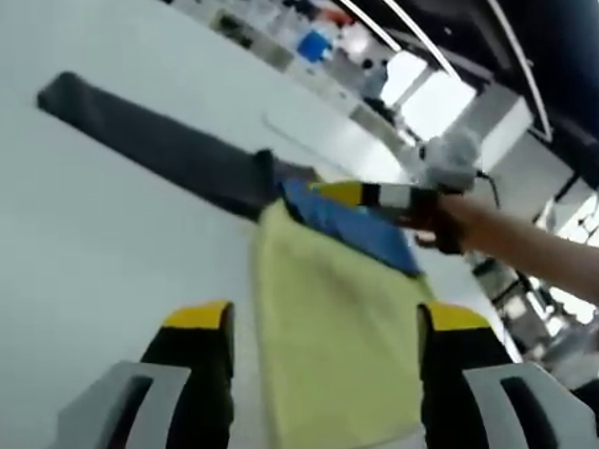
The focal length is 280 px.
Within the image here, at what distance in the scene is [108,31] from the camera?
0.34 meters

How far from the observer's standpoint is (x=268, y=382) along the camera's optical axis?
0.19 metres

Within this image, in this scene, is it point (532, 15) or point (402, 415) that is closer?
point (402, 415)

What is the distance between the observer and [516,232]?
256 mm

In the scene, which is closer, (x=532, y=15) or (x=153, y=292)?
(x=153, y=292)

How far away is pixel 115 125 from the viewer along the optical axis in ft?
0.81

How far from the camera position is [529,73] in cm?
236.6

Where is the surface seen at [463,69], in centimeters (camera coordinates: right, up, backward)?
(316.6, 293.7, -417.1)

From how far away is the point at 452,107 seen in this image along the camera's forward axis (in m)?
4.44

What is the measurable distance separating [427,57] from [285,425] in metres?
6.57

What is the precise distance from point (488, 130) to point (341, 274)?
441.6 cm

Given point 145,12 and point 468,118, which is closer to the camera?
point 145,12

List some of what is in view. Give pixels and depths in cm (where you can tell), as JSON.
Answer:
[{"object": "long dark grey sleeve", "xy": [154, 141], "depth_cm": 27.9}, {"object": "white table", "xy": [48, 260]}]

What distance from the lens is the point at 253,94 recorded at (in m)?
0.60

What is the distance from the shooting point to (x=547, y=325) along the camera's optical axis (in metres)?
1.52

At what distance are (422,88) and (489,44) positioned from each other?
2.31 m

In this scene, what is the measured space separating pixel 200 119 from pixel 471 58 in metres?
5.23

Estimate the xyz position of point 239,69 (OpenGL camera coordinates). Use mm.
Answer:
(-172, 410, -665)
